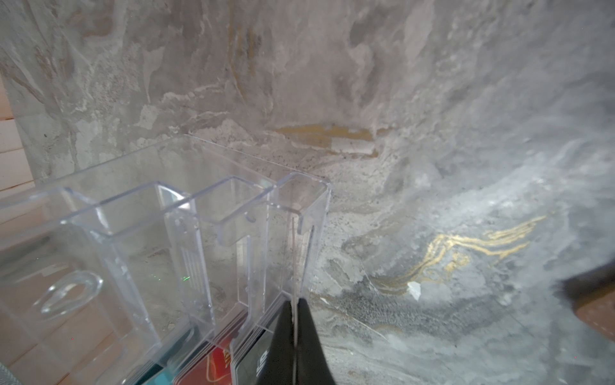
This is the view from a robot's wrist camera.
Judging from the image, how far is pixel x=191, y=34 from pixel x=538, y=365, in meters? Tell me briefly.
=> In the real scene, pixel x=191, y=34 and pixel x=538, y=365 are separated by 0.239m, point to point.
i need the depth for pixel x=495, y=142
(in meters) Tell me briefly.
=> In camera coordinates, pixel x=495, y=142 has a depth of 0.079m.
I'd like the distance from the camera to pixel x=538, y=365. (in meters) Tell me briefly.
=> Seen from the camera, pixel x=538, y=365 lies at a depth of 0.111m.
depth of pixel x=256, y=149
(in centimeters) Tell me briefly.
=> Pixel x=256, y=149 sits 12.5cm from the camera.
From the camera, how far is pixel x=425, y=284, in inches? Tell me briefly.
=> Measured from the camera, pixel x=425, y=284 is 4.6in away.
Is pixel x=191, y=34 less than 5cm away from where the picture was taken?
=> No
